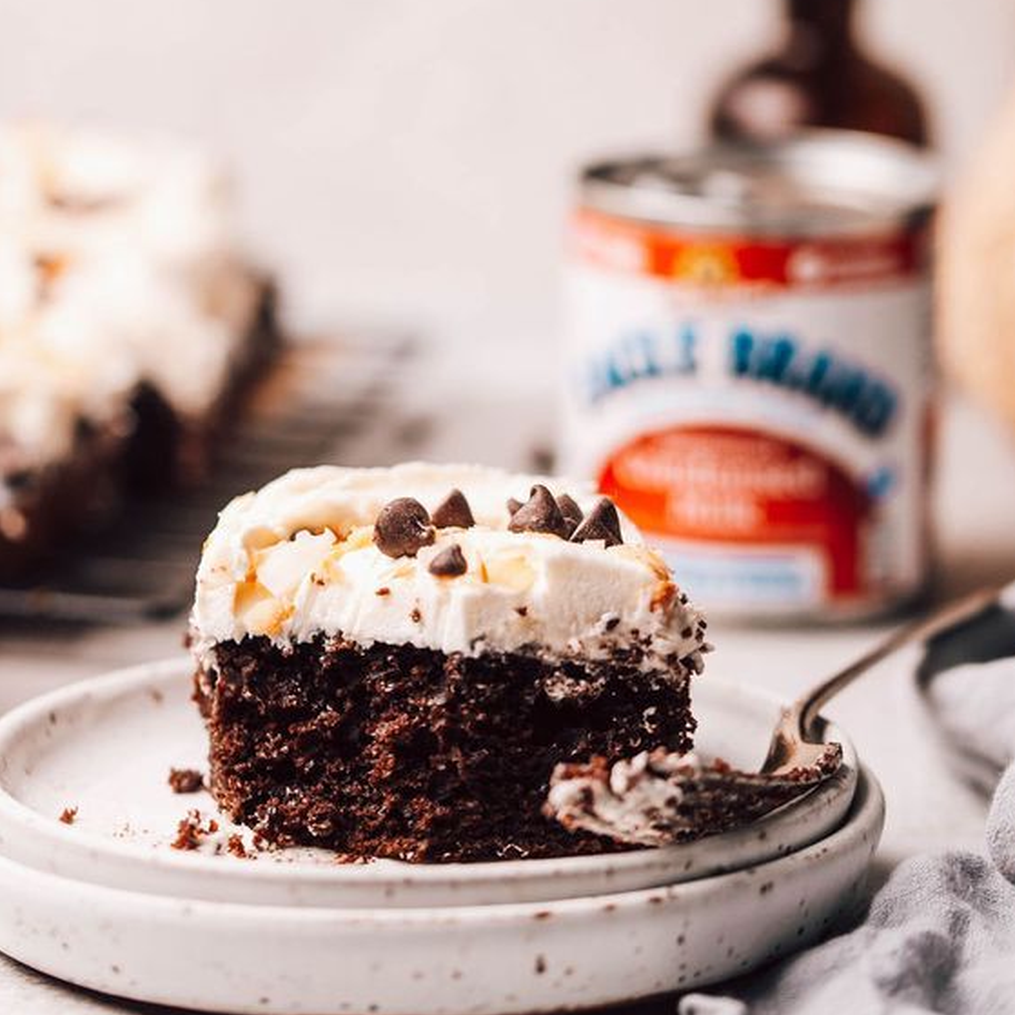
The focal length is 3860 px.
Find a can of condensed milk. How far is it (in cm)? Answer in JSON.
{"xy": [759, 365], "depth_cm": 82.2}
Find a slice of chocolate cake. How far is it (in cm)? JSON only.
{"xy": [429, 656], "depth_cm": 63.8}
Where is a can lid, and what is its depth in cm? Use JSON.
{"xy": [774, 186], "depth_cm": 88.9}
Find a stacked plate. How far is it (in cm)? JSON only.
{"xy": [382, 919], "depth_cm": 59.5}
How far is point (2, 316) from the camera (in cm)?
86.7
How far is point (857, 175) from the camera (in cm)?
88.5
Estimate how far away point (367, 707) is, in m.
0.645
